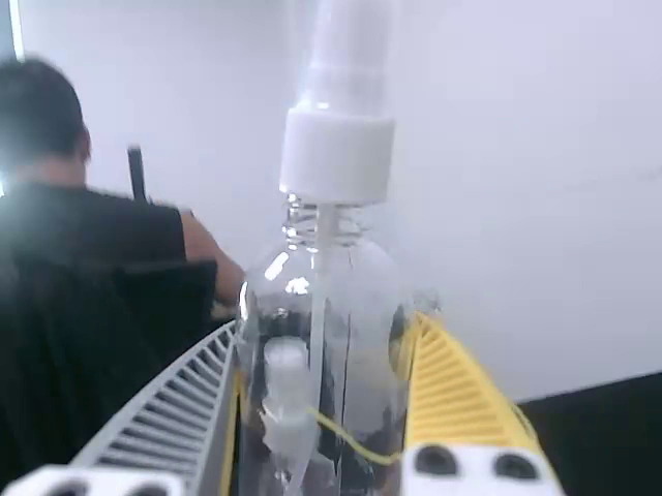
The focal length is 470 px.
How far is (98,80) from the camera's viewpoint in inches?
62.00

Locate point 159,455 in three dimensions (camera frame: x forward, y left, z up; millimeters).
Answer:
(101, 34, -46)

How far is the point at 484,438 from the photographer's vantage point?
0.105 meters

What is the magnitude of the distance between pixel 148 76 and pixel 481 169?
1.162m

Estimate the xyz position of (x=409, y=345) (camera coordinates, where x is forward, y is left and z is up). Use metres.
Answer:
(0.134, -0.026, -0.029)

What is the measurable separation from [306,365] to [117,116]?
166.6 centimetres

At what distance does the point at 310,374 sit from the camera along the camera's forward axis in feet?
0.418

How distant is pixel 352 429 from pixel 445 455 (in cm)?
4.4

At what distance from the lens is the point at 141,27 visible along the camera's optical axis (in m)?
1.500

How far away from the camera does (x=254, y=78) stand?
1434 millimetres

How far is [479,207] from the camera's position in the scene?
84.9cm

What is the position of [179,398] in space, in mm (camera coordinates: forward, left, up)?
(116, 34, -38)

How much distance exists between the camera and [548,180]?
0.722 meters

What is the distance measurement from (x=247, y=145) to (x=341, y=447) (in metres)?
1.428

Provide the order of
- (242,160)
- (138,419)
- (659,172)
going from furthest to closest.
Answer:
1. (242,160)
2. (659,172)
3. (138,419)

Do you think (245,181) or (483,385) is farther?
(245,181)

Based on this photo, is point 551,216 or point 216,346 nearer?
point 216,346

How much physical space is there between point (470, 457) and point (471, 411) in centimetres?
2.1

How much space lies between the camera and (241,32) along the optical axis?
4.635 feet

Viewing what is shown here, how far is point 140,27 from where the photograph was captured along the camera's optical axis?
1.501m

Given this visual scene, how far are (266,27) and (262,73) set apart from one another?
0.129m

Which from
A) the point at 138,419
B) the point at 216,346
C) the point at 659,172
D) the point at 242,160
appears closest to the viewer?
the point at 138,419

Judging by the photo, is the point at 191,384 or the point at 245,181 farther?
the point at 245,181
